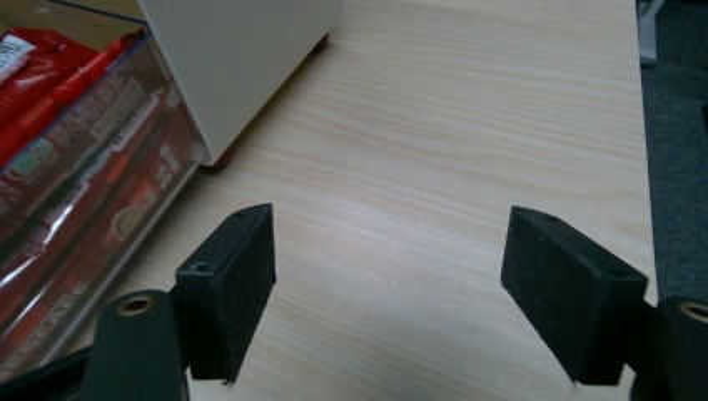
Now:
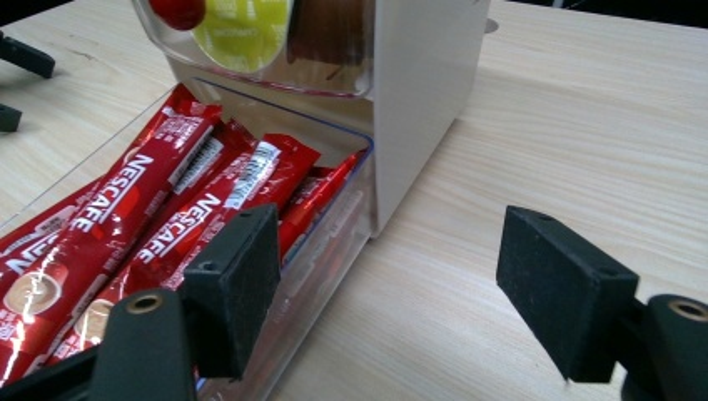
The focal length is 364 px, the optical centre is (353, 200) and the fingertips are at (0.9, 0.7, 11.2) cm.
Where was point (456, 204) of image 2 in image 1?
[321, 128]
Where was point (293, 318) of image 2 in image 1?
[69, 244]
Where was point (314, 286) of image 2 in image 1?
[103, 212]
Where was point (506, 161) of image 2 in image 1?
[382, 82]
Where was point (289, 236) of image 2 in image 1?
[15, 142]
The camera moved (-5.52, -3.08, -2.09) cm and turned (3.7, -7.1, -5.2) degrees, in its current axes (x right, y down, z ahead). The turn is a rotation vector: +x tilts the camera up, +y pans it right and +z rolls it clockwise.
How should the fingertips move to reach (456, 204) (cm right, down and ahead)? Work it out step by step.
Match in image 1: (321, 128)
Lens distortion: small
Corrected for the turn = (321, 128) rotated by (-3.7, 7.1, 5.2) degrees = (372, 152)
Shift in x = 372 − 456 = -84 px
Pixels from centre = 372 − 353 = 19 px
Depth = (focal length × move right − pixels from centre × move ahead) ÷ shift = (364 × (-5.52) − 19 × (-2.09)) ÷ (-84) = (-2009.28 − (-39.71)) ÷ (-84) = -1969.57 ÷ (-84) = 23.4 cm
Right of the camera = (x − centre x) × depth ÷ focal length = (456 − 353) × 23.4 ÷ 364 = 6.6 cm
Down from the camera = (y − centre y) × depth ÷ focal length = (204 − 200) × 23.4 ÷ 364 = 0.3 cm
From the fingertips = (right, down, depth) − fingertips = (6.6, 0.3, 23.4) − (0.9, 0.7, 11.2) = (5.7, -0.4, 12.2) cm
Is that point where the fingertips would close? no
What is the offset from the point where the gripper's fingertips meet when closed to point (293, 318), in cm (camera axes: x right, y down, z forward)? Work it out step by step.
Match in image 1: (69, 244)
Lens distortion: small
Corrected for the turn = (69, 244) rotated by (-3.7, 7.1, 5.2) degrees = (130, 241)
Shift in x = 130 − 293 = -163 px
Pixels from centre = 130 − 353 = -223 px
Depth = (focal length × move right − pixels from centre × move ahead) ÷ shift = (364 × (-5.52) − (-223) × (-2.09)) ÷ (-163) = (-2009.28 − 466.07) ÷ (-163) = -2475.35 ÷ (-163) = 15.2 cm
Right of the camera = (x − centre x) × depth ÷ focal length = (293 − 353) × 15.2 ÷ 364 = -2.5 cm
Down from the camera = (y − centre y) × depth ÷ focal length = (318 − 200) × 15.2 ÷ 364 = 4.9 cm
From the fingertips = (right, down, depth) − fingertips = (-2.5, 4.9, 15.2) − (0.9, 0.7, 11.2) = (-3.4, 4.2, 4.0) cm
Is that point where the fingertips would close? no
